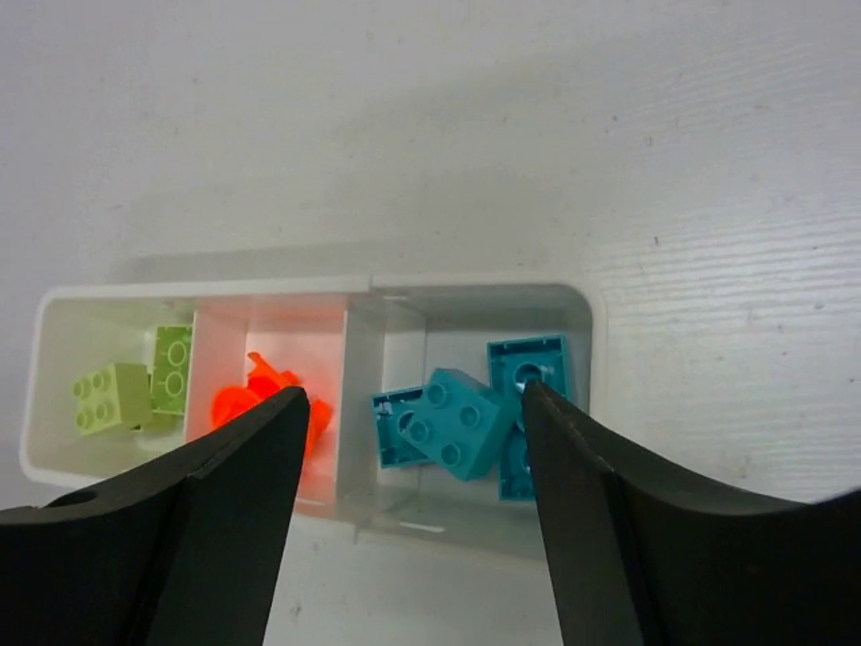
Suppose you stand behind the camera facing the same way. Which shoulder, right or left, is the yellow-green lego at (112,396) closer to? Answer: Left.
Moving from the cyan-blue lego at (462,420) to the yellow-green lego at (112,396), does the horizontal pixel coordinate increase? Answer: No.
